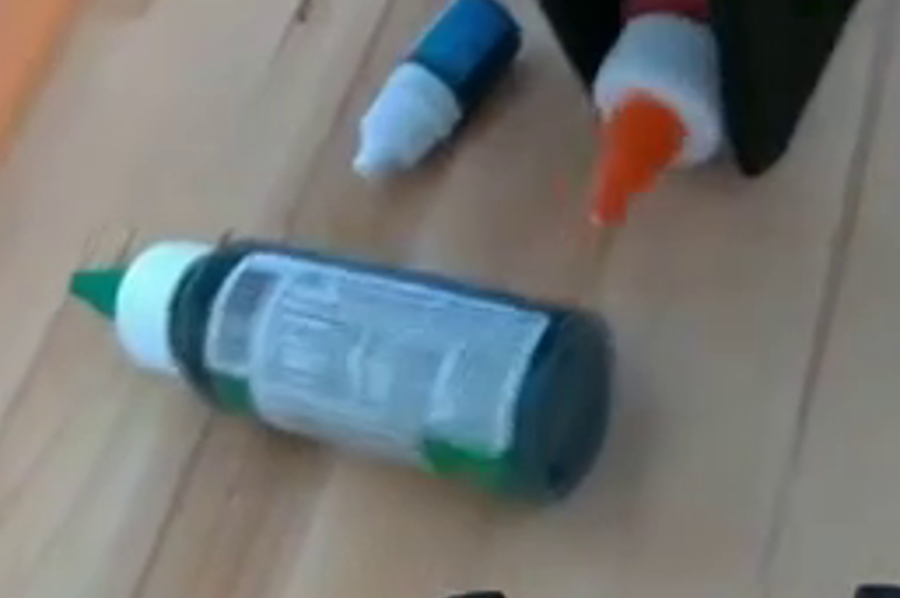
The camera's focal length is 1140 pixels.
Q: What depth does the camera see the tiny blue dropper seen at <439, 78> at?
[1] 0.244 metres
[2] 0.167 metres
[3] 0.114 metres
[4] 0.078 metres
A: 1
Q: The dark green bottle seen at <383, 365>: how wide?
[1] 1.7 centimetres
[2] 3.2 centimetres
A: 2
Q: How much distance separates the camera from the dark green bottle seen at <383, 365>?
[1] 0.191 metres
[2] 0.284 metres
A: 1
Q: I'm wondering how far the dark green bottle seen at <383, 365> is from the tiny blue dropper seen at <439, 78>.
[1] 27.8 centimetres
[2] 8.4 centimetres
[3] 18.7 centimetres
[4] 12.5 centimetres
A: 2
